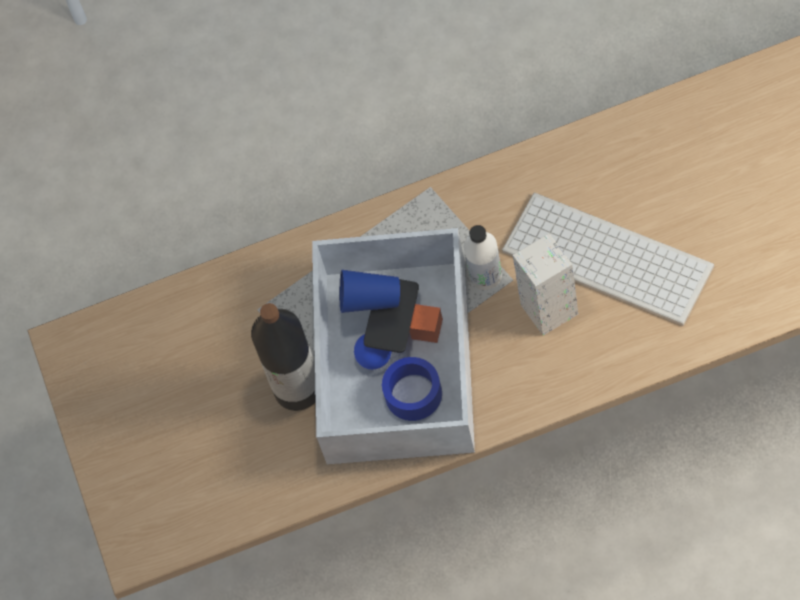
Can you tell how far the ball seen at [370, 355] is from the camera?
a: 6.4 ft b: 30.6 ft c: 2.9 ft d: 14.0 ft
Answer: d
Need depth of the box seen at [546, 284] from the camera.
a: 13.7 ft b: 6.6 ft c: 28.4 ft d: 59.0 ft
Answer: a
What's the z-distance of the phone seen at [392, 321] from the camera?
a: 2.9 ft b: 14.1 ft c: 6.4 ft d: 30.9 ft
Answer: b
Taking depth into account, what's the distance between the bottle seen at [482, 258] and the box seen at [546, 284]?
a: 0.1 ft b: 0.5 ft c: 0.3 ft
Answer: b
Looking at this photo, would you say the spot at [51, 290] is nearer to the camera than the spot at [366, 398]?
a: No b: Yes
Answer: a
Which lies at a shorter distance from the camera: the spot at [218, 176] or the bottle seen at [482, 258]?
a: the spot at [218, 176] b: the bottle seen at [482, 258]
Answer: b
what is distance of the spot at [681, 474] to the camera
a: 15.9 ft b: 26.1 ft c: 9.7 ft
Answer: a
